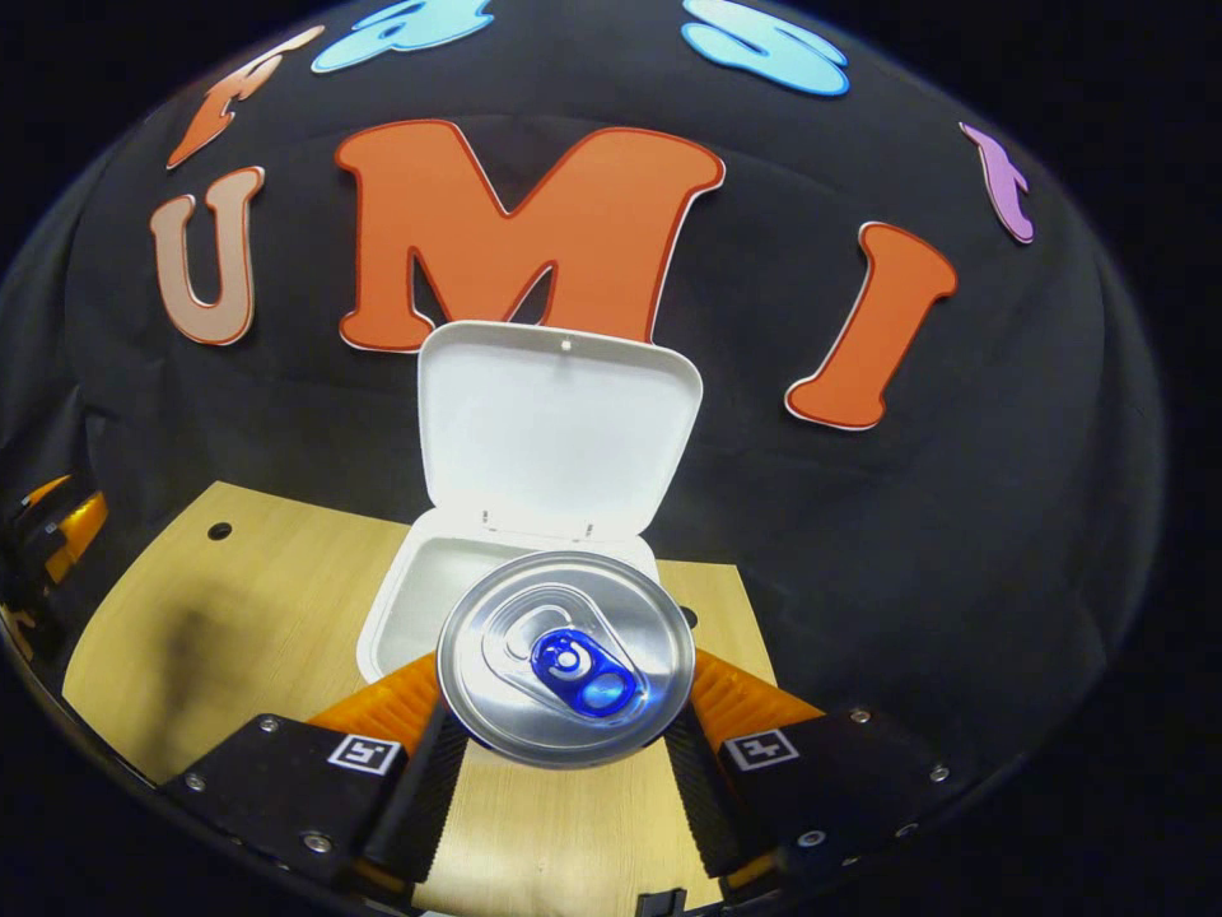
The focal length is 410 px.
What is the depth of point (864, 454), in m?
0.442
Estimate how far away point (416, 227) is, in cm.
29.4
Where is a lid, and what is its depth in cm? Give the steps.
Pixel: (556, 409)
Edge pixels: (419, 416), (684, 446)
Span in pixels = sqrt((684 - 419)^2 + (446 - 416)^2) = 267 px
Real span: about 19.0 cm
Distance from the camera = focal length * real span / span in pixels = 410 * 19.0 / 267 = 29.2 cm
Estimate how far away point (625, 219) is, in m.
0.279
